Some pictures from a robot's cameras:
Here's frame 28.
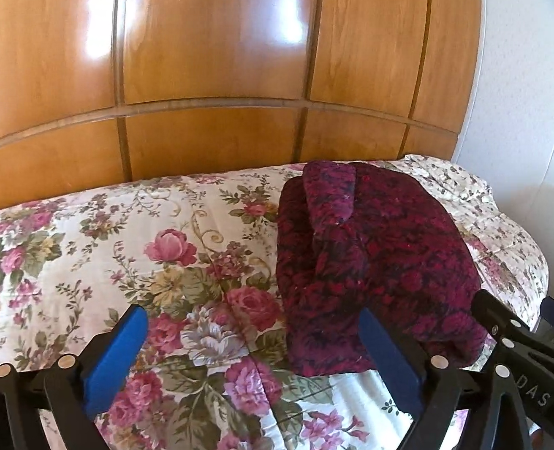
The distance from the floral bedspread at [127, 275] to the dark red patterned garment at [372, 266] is 25 centimetres.
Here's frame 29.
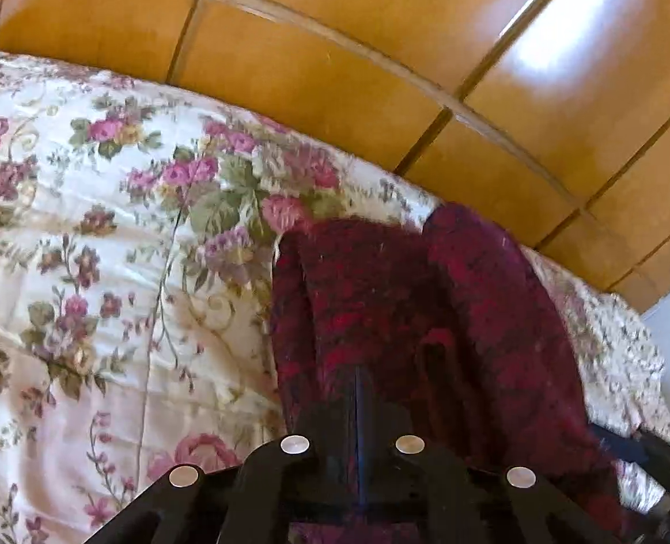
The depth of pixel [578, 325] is 56 centimetres.
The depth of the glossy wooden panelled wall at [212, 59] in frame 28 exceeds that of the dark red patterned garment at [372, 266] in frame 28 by 25 centimetres.
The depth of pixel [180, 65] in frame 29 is 41 centimetres.
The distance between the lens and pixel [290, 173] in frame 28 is 53 centimetres.
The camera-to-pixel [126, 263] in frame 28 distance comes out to 27 centimetres.
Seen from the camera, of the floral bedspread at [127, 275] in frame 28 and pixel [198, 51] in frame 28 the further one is pixel [198, 51] in frame 28.
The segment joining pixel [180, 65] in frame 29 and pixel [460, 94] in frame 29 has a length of 41 centimetres.
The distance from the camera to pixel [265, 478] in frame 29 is 6 centimetres.
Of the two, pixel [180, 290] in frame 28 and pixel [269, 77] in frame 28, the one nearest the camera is pixel [180, 290] in frame 28.
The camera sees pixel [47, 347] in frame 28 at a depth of 16 centimetres.
